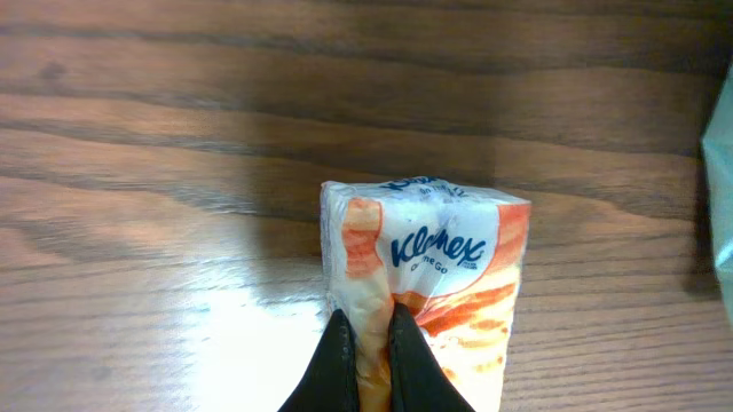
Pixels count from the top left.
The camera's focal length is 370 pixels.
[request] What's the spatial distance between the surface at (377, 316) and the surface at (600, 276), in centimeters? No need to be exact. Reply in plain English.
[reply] roughly 9 cm
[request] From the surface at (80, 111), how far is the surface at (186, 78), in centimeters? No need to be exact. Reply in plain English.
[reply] 3 cm
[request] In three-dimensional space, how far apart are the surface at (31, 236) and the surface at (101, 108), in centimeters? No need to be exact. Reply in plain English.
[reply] The distance is about 4 cm.
